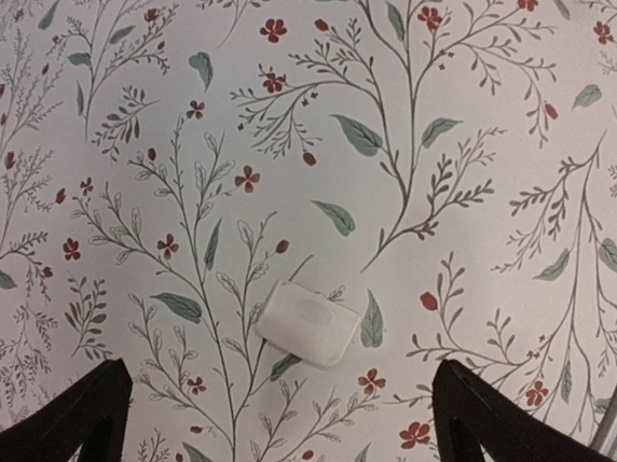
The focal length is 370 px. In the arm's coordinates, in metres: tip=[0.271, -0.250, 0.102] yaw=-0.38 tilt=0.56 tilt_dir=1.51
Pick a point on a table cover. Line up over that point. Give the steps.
Table cover: at (444, 65)
Where the gripper would land: (315, 314)
Error right in the picture ≈ 0.077 m
Error up in the picture ≈ 0.137 m
Picture right, in the arm's axes = (cos(yaw), sin(yaw)) = (cos(-0.38), sin(-0.38)) = (0.929, -0.371)
Picture up, in the arm's axes = (-sin(yaw), cos(yaw)) = (0.371, 0.929)
Move = error right × picture right + error up × picture up = 0.077 × (0.929, -0.371) + 0.137 × (0.371, 0.929) = (0.122, 0.099) m
Target = tip + move = (0.271, -0.250) + (0.122, 0.099) = (0.393, -0.151) m
Length of the move = √(0.122² + 0.099²) = 0.157 m
Lined up to begin with (within 0.02 m)? 0.157 ≥ 0.02, so no
